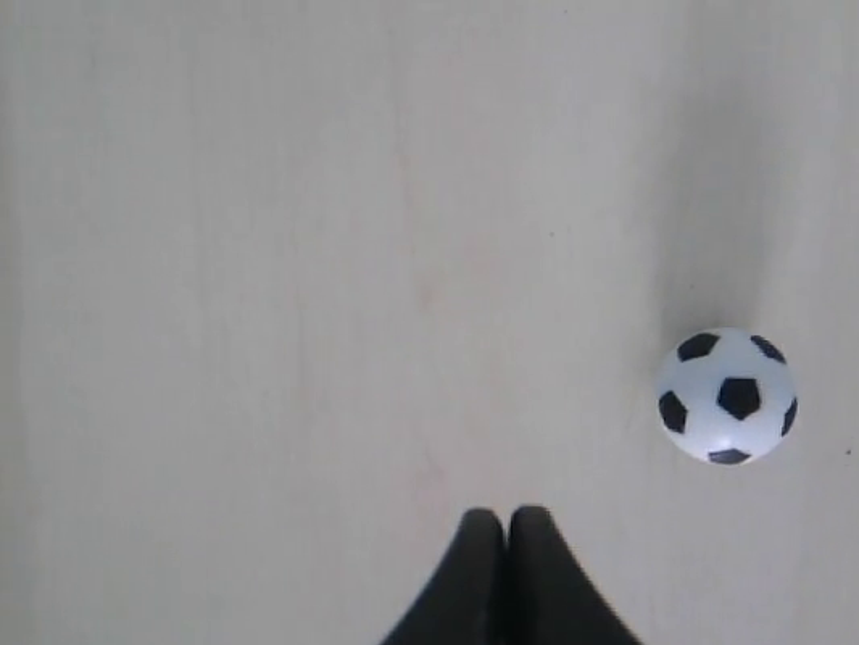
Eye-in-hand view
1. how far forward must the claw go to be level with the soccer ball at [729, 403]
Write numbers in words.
seven centimetres
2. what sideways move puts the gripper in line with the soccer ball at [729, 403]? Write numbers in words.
five centimetres right
